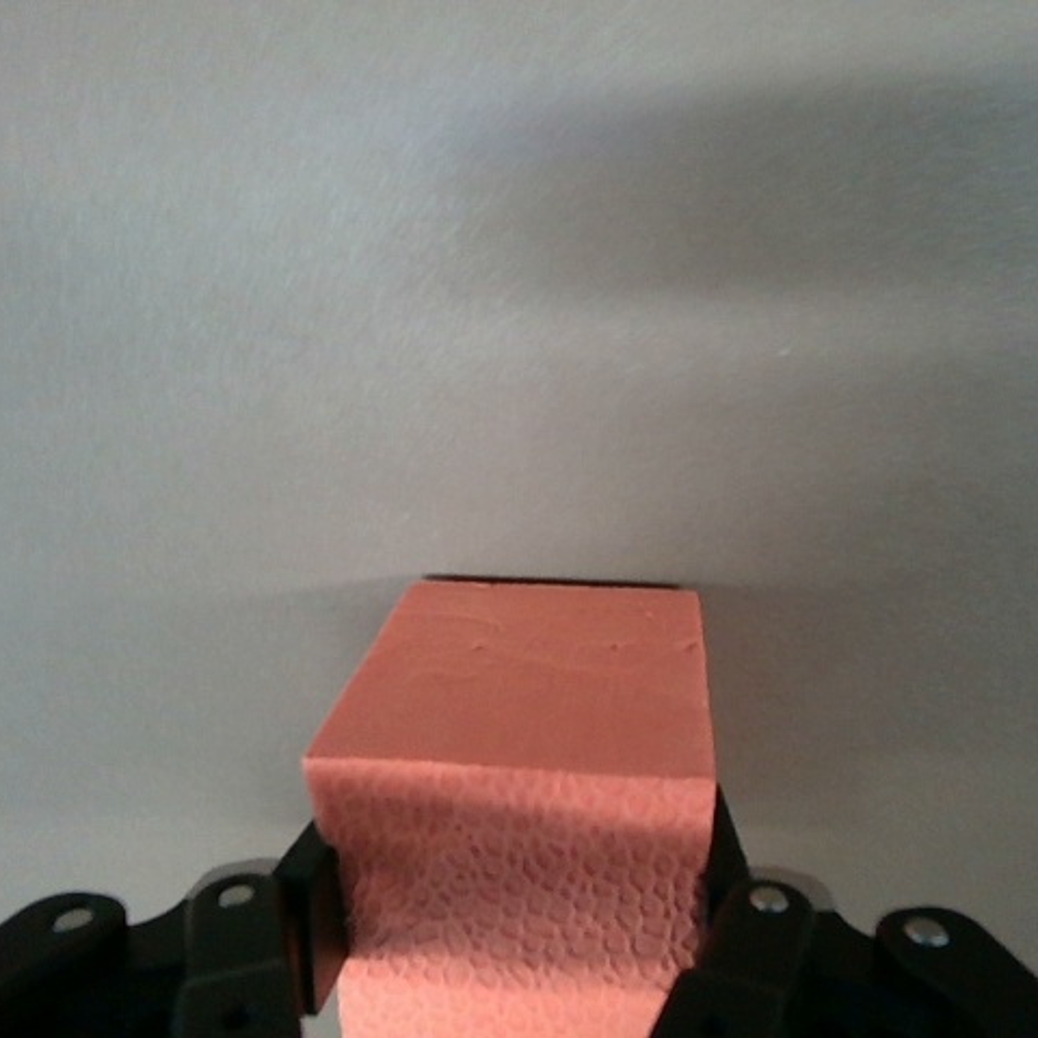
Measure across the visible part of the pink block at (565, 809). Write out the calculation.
Actual span ≈ 6.1 cm
Edge pixels: (314, 809), (712, 809)
Span in the image = 712 − 314 = 398 px
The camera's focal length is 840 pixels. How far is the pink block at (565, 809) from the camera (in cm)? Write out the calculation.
Depth = focal length × actual span / span in the image = 840 × 6.1 / 398 = 12.9 cm
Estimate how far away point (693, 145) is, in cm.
14.9
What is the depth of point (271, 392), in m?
0.172
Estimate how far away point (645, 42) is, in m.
0.144
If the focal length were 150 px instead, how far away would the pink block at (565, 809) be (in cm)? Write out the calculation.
Depth = focal length × actual span / span in the image = 150 × 6.1 / 398 = 2.3 cm
